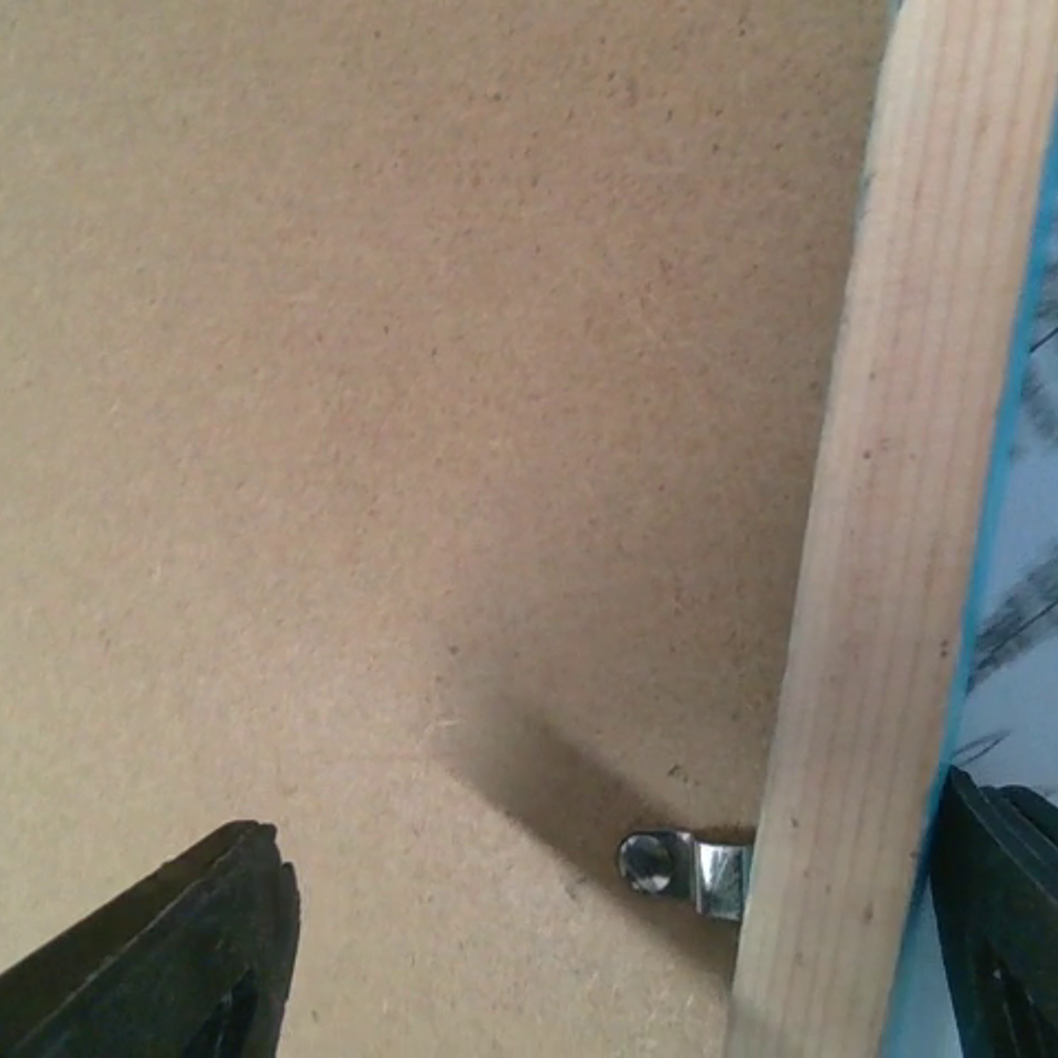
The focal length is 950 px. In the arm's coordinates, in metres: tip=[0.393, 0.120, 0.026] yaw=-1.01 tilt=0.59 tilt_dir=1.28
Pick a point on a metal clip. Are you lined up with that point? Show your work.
Metal clip: pixel (679, 869)
Spot straight below the gripper: (675, 820)
Offset right in the image ~ 0.000 m
Offset up in the image ~ -0.006 m
Image right, in the arm's axes = (cos(yaw), sin(yaw)) = (cos(-1.01), sin(-1.01)) = (0.532, -0.847)
Image up, in the arm's axes = (-sin(yaw), cos(yaw)) = (0.847, 0.532)
Move = offset right * image right + offset up * image up = 0.000 * (0.532, -0.847) + (-0.006) * (0.847, 0.532) = (-0.005, -0.003) m
Goal = tip + move = (0.393, 0.120) + (-0.005, -0.003) = (0.388, 0.117) m
Length of the move = sqrt((-0.005)**2 + (-0.003)**2) = 0.006 m
Lined up (within 0.02 m)? 0.006 < 0.02, so yes
